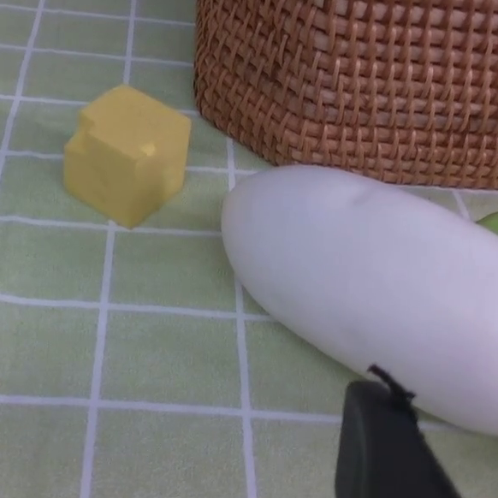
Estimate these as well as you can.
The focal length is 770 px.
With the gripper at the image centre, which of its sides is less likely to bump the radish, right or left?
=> left
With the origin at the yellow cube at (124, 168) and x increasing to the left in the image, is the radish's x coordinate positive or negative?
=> negative
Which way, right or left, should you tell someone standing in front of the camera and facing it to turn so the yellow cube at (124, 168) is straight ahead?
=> right
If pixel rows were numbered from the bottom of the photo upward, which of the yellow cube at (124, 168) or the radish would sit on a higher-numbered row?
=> the yellow cube
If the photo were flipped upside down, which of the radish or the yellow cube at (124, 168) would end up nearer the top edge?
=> the radish
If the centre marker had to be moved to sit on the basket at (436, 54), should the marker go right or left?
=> right
